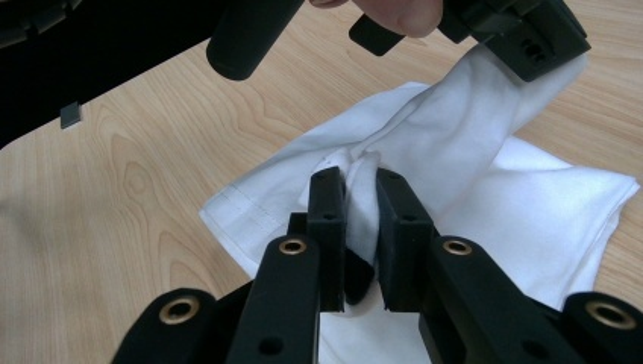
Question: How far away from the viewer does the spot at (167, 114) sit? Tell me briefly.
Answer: 0.328 m or so.

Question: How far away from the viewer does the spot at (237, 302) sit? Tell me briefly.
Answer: 0.066 m or so.

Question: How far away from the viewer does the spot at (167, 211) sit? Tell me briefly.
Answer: 0.243 m or so.

